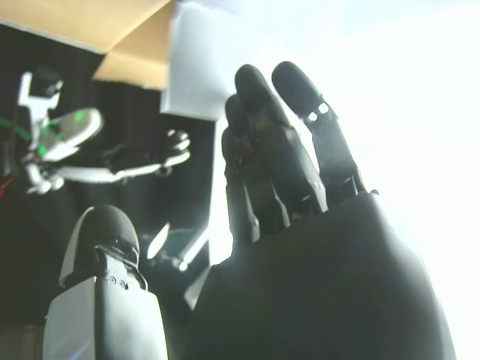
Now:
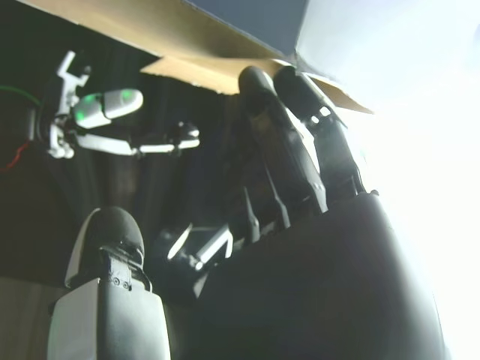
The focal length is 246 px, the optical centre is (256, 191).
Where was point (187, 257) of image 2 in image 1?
[169, 258]
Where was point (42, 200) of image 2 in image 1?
[19, 238]
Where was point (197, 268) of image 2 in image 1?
[181, 268]
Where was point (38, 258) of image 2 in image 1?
[21, 299]
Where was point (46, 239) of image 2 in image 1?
[28, 278]
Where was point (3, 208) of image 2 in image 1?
out of view
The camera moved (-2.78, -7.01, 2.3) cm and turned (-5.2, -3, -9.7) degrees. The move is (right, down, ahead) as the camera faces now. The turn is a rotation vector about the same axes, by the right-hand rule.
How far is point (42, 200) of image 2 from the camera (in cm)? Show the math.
In image 1: (19, 238)
Lens distortion: too large to triangulate
Depth by eye ≈ 70.1 cm
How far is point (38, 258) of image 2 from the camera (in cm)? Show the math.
In image 1: (21, 299)
Lens distortion: too large to triangulate
Depth by eye ≈ 75.1 cm
